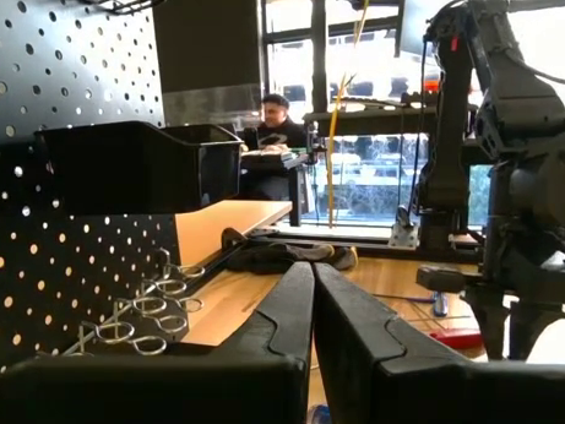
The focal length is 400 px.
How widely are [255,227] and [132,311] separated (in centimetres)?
64.1

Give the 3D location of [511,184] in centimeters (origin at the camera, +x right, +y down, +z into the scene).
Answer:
(21.2, -2.6, 37.6)

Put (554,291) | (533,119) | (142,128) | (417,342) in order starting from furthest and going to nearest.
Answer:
(533,119), (554,291), (142,128), (417,342)

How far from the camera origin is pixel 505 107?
16.04 inches

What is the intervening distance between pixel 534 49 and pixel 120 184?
12.822 ft

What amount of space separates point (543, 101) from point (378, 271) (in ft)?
1.243

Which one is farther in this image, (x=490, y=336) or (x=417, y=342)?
(x=490, y=336)

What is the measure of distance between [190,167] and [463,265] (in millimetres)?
637

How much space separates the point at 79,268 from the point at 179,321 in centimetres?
15.4

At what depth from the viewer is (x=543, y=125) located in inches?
15.43

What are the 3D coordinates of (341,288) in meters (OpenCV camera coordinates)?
(0.012, 0.016, 0.086)

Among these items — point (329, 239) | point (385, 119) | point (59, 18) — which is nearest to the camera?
point (59, 18)

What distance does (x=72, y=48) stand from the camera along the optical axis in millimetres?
284

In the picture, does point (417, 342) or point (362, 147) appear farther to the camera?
point (362, 147)

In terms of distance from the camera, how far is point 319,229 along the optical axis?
0.940m

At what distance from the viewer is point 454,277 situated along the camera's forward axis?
1.325 ft

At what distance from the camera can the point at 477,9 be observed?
1.659 feet

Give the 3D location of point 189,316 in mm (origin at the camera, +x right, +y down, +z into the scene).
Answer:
(-134, 150, 560)

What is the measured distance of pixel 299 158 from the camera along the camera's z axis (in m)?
2.241

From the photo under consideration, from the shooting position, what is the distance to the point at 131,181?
0.745ft

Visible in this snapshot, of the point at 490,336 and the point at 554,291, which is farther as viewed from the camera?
the point at 490,336

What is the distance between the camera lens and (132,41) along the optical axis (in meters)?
0.360

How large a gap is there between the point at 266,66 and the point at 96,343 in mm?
3584
